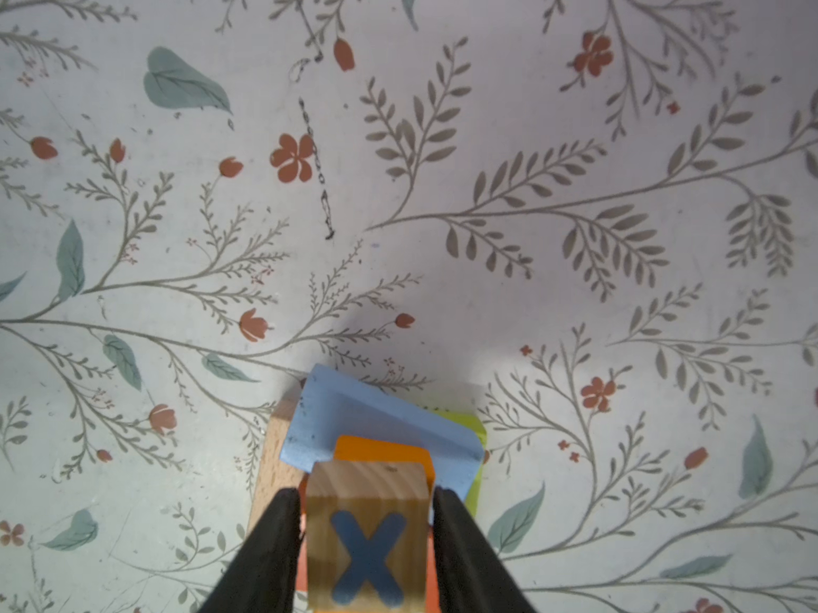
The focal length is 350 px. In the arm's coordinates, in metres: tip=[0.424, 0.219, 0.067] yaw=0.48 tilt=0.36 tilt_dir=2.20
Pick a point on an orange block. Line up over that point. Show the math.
Orange block: pixel (379, 449)
Going straight down, the gripper lands at: (363, 510)
Gap right in the image ≈ 0.004 m
Gap up in the image ≈ 0.008 m
Image right, in the arm's axes = (cos(yaw), sin(yaw)) = (cos(0.48), sin(0.48)) = (0.887, 0.462)
Image up, in the arm's axes = (-sin(yaw), cos(yaw)) = (-0.462, 0.887)
Move = gap right × image right + gap up × image up = 0.004 × (0.887, 0.462) + 0.008 × (-0.462, 0.887) = (0.000, 0.009) m
Target = tip + move = (0.424, 0.219) + (0.000, 0.009) = (0.424, 0.228) m
Distance to move = √(0.000² + 0.009²) = 0.009 m
Lined up before the move (within 0.02 m)? 0.009 < 0.02, so yes
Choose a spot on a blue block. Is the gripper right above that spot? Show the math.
Blue block: pixel (356, 417)
Going straight down, the gripper lands at: (363, 510)
Gap right in the image ≈ -0.003 m
Gap up in the image ≈ 0.016 m
Image right, in the arm's axes = (cos(yaw), sin(yaw)) = (cos(0.48), sin(0.48)) = (0.887, 0.462)
Image up, in the arm's axes = (-sin(yaw), cos(yaw)) = (-0.462, 0.887)
Move = gap right × image right + gap up × image up = -0.003 × (0.887, 0.462) + 0.016 × (-0.462, 0.887) = (-0.010, 0.013) m
Target = tip + move = (0.424, 0.219) + (-0.010, 0.013) = (0.414, 0.232) m
Distance to move = √((-0.010)² + 0.013²) = 0.016 m
Lined up (within 0.02 m)? 0.016 < 0.02, so yes
